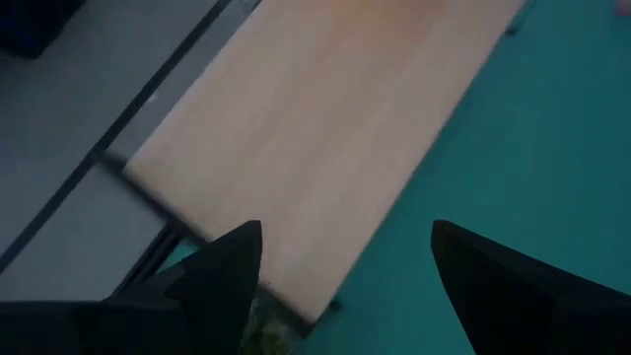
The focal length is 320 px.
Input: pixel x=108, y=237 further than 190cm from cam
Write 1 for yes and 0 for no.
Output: 0
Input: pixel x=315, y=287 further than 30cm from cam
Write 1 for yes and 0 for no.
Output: 0
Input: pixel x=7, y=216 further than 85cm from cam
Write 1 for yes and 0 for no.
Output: 1
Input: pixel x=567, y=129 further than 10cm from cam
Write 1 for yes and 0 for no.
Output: 1
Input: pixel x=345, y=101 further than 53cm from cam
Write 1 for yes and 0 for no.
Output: 0
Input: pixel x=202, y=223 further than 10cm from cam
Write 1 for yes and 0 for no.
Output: 1
